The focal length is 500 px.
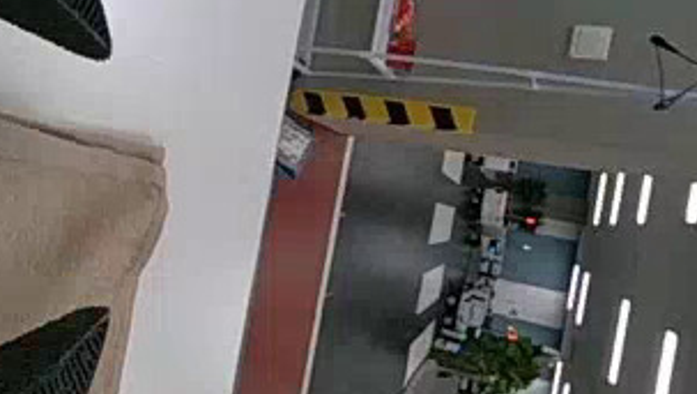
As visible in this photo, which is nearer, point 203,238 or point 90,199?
point 90,199

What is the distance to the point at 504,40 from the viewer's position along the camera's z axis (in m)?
1.957

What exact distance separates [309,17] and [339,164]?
1149 millimetres

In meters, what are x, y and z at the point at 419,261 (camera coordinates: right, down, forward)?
(0.857, 0.786, 6.239)

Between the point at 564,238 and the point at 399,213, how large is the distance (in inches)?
371.28

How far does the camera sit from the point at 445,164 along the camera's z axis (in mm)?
6872

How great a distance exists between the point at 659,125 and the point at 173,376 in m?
1.859

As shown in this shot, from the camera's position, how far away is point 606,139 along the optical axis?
1.830 m

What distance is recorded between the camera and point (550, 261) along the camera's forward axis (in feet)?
42.313

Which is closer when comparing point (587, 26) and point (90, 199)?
point (90, 199)

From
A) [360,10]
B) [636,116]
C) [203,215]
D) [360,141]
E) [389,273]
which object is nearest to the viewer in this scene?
[203,215]

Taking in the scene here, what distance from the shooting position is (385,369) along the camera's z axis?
548.7cm

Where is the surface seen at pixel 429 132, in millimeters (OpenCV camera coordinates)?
(338, -277, 2157)

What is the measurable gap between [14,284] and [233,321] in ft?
0.854

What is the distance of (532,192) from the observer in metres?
13.060

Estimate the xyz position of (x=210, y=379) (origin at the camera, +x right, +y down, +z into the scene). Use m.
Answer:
(-0.129, 0.169, 0.457)

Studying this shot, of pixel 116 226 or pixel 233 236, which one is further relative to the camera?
pixel 233 236

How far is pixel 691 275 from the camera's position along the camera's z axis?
538.9cm

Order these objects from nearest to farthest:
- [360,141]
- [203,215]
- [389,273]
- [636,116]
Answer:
[203,215]
[636,116]
[360,141]
[389,273]

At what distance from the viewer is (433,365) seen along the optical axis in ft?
27.564

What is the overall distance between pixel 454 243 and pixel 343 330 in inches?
219.45

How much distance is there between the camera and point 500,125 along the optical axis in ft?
6.402

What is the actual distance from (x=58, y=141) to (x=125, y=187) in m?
0.061
